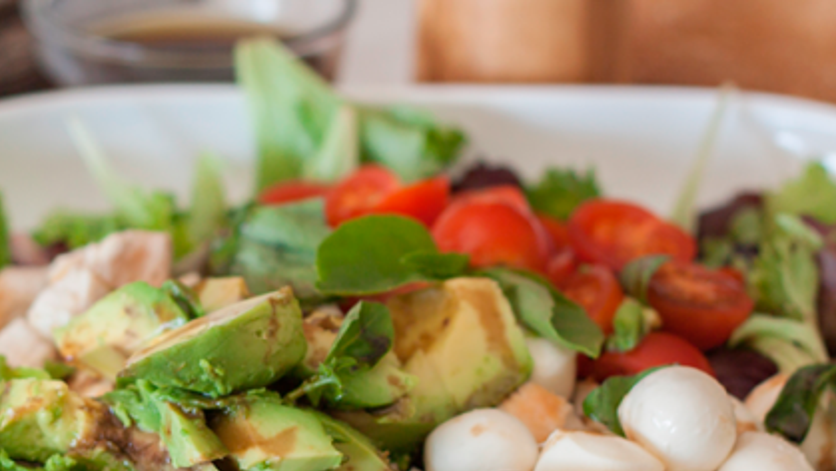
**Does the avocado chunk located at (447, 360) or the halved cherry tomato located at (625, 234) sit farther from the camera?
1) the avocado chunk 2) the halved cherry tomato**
2

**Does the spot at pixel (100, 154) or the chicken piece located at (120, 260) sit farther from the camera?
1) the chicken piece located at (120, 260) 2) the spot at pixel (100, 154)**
2

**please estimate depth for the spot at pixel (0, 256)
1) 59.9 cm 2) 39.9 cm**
2

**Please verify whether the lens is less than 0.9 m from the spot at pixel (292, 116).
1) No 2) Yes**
2

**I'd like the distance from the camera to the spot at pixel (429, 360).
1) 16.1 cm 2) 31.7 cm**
2

